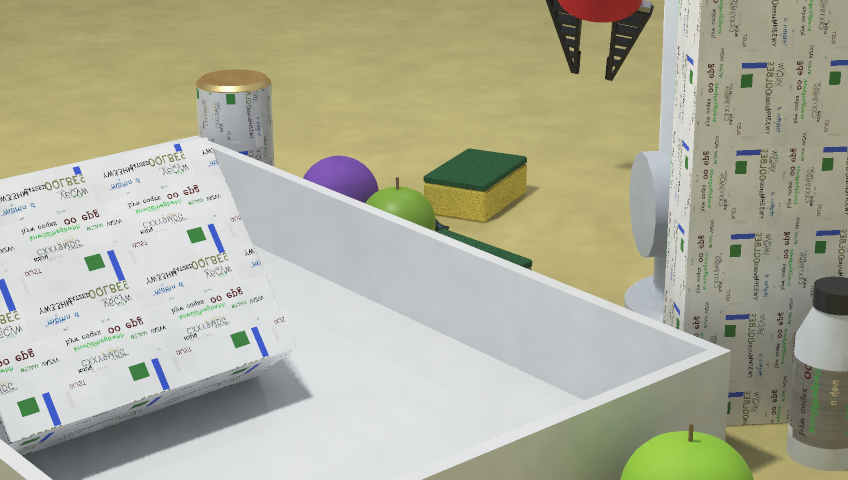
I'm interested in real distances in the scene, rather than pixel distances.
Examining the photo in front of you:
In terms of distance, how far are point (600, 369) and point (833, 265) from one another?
164 millimetres

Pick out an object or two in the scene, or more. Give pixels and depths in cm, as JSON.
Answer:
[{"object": "sponge", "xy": [476, 184], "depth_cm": 140.0}]

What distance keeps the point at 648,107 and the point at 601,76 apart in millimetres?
139

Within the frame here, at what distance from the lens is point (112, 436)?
1029 millimetres

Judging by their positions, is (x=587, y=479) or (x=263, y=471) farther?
(x=263, y=471)

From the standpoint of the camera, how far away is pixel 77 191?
102.5 centimetres

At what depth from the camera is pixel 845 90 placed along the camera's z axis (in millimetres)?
970

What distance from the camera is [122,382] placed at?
99.1cm

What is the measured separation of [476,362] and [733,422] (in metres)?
0.189

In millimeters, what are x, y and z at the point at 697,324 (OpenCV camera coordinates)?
(173, 53, 1015)

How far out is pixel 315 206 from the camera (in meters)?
1.269

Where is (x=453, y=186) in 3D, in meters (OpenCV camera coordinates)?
(0.026, -0.047, 1.411)

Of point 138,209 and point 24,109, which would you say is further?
point 24,109

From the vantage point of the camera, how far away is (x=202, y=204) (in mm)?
1069

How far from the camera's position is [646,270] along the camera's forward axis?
1.302m

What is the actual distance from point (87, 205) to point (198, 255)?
0.079m

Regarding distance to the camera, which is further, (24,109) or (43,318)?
(24,109)

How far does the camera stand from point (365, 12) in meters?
2.213
